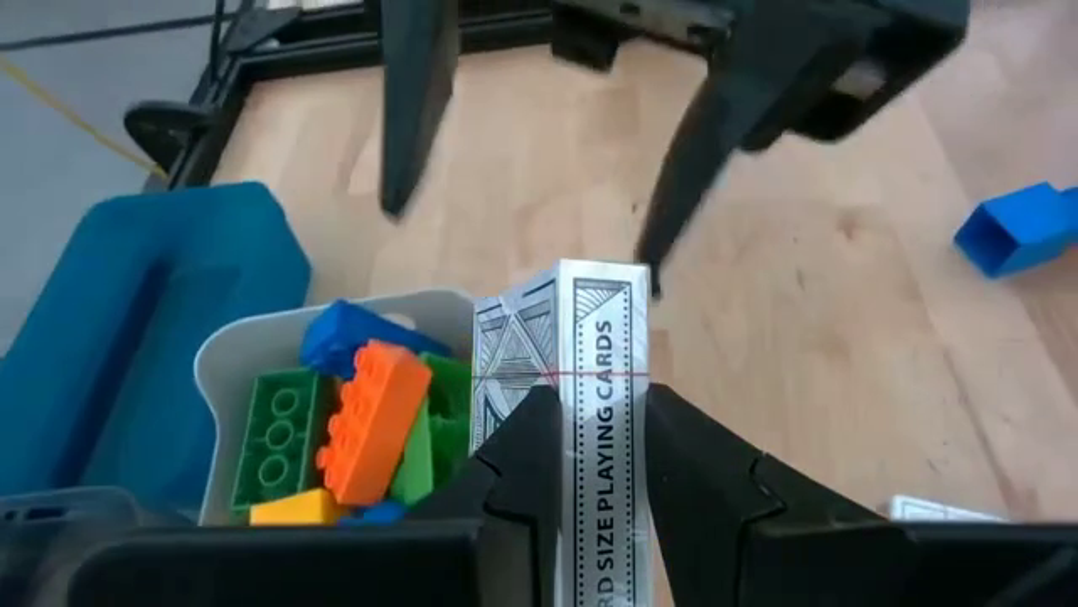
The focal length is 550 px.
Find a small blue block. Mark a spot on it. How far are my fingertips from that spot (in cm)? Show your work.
Where the fingertips would meet: pixel (594, 404), depth ≈ 11.0 cm
Small blue block: pixel (1016, 233), depth ≈ 27.4 cm
Ahead = object depth - fingertip depth = 27.4 - 11.0 = 16.4 cm
Right of the fingertips ≈ 23.1 cm
Down from the fingertips ≈ -5.7 cm
Distance = sqrt(ahead^2 + right^2 + down^2) = sqrt(16.4^2 + 23.1^2 + (-5.7)^2) = 28.9 cm
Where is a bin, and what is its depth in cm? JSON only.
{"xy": [253, 348], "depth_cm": 25.9}
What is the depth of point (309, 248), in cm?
38.3
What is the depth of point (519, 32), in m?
0.46
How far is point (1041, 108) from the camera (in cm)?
35.2
